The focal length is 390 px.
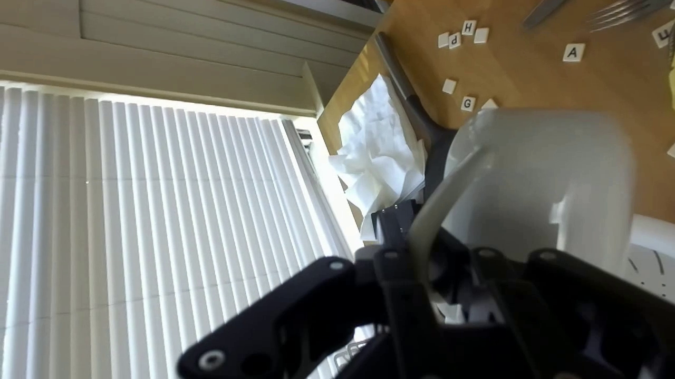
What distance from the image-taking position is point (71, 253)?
56.0cm

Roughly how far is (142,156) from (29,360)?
1.154 feet

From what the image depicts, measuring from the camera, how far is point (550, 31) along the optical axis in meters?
0.452

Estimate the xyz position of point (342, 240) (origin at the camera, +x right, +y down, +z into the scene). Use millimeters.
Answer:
(4, 99, 788)

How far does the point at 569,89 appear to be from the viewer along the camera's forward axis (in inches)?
17.29

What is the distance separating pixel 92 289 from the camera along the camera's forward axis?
0.547 m

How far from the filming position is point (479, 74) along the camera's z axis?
1.733 ft

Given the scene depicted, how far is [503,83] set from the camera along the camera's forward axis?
1.644ft

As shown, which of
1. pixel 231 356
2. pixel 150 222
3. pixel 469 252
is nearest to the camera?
pixel 231 356

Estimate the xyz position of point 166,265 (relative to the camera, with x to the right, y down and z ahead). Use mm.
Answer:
(-275, 116, 613)

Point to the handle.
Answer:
(443, 198)

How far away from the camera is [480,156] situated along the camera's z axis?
0.475 ft

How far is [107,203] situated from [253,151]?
0.299 m

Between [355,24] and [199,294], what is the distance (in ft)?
3.497

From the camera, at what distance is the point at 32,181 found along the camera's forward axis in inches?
23.08

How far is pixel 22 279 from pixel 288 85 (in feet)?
2.184

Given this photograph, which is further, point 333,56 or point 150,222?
point 333,56

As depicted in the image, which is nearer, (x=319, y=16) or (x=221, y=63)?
(x=221, y=63)
